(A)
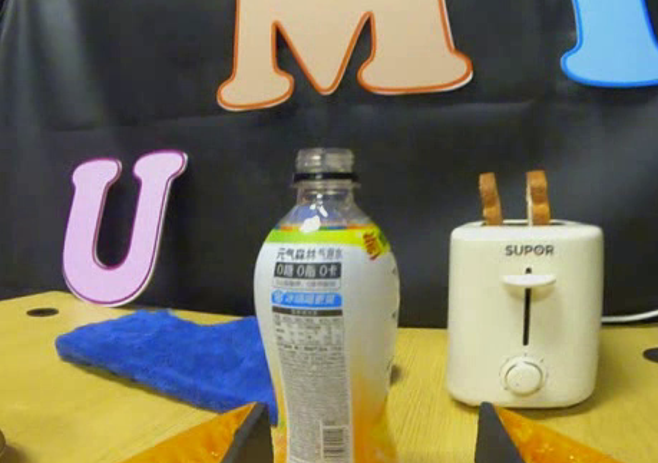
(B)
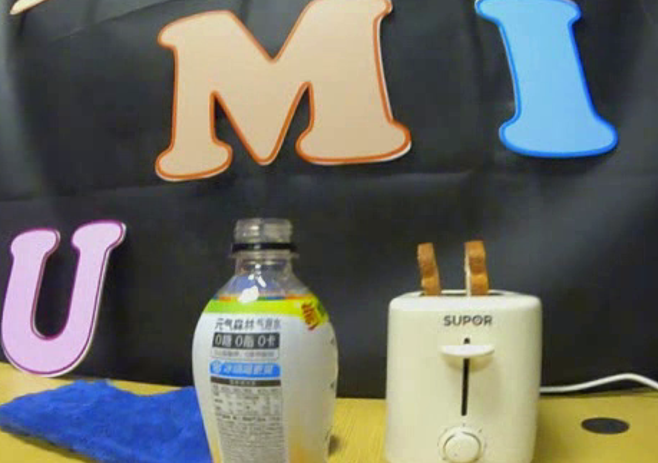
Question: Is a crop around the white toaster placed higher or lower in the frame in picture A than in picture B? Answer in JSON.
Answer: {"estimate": "higher"}

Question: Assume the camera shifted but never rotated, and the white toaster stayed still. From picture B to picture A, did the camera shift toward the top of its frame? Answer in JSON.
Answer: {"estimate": "no"}

